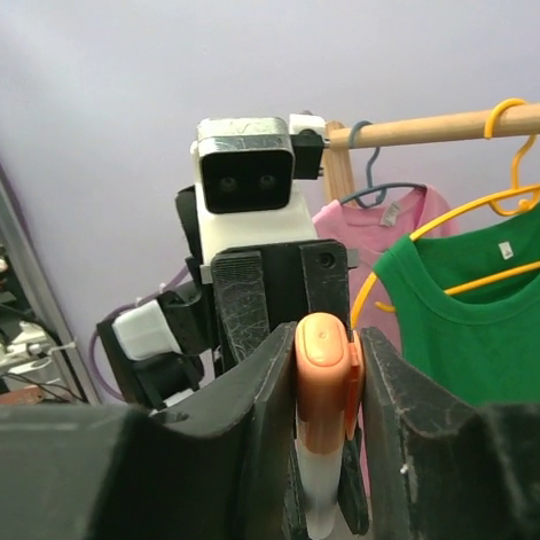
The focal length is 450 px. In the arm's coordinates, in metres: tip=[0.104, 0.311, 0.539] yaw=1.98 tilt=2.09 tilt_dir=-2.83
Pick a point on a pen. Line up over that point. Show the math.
Pen: pixel (329, 360)
Going straight down, the gripper lands at: (350, 452)
Gap right in the image ≈ 0.002 m
Gap up in the image ≈ -0.035 m, ignoring height (the point only appears above the landing spot because of the viewpoint)
Image right, in the arm's axes = (cos(yaw), sin(yaw)) = (cos(1.98), sin(1.98)) = (-0.398, 0.917)
Image up, in the arm's axes = (-sin(yaw), cos(yaw)) = (-0.917, -0.398)
Move = gap right × image right + gap up × image up = 0.002 × (-0.398, 0.917) + (-0.035) × (-0.917, -0.398) = (0.031, 0.016) m
New position = tip + move = (0.104, 0.311) + (0.031, 0.016) = (0.135, 0.327) m
Distance to move = √(0.031² + 0.016²) = 0.035 m
Already lined up (within 0.02 m)? 0.035 ≥ 0.02, so no
